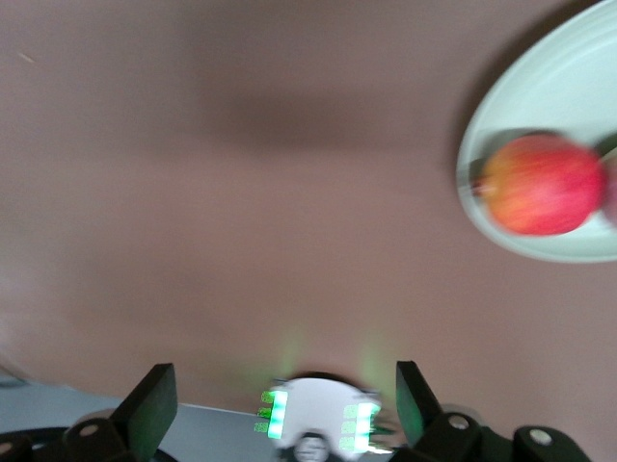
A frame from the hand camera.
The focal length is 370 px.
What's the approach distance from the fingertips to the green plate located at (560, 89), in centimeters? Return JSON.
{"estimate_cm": 11.5}
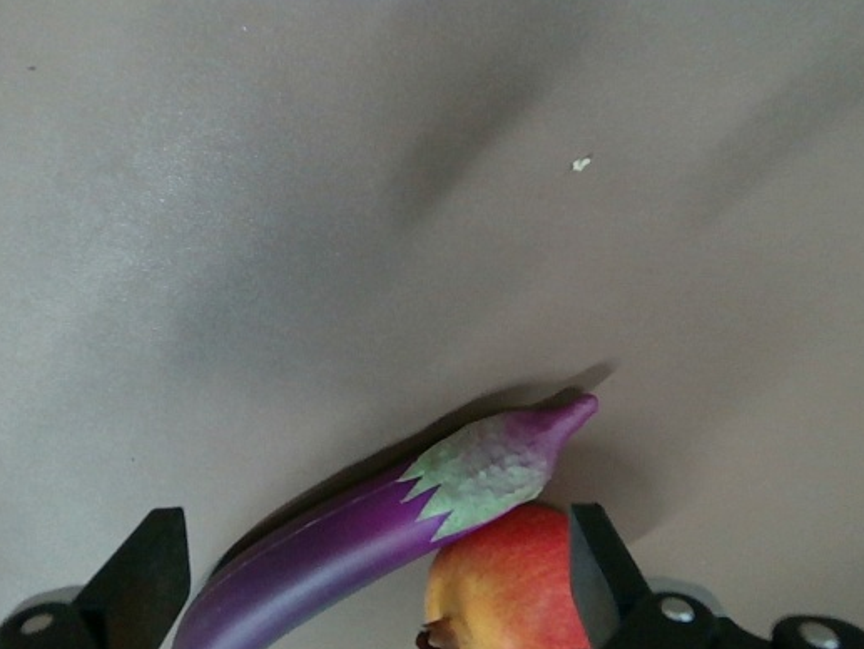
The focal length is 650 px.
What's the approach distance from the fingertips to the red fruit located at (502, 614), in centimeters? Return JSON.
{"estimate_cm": 6.6}
